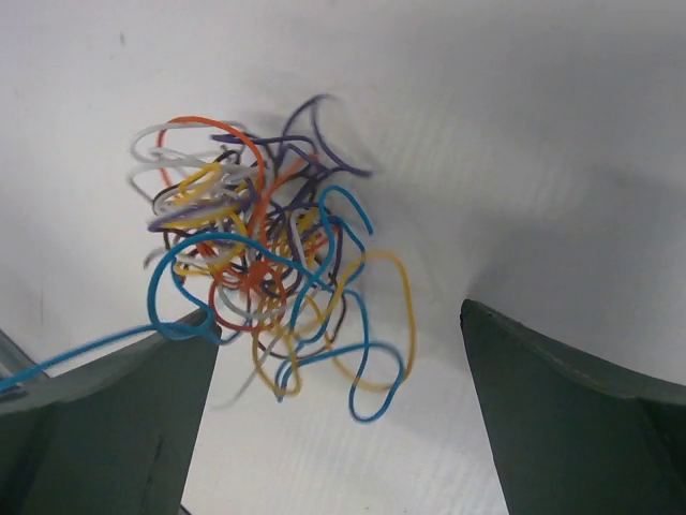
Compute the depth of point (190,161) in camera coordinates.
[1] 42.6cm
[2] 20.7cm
2
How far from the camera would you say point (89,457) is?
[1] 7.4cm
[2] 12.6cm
1
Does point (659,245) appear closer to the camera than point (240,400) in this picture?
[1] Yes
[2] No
1
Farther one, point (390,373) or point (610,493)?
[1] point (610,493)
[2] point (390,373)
2
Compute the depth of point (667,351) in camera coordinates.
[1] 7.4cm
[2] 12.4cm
2
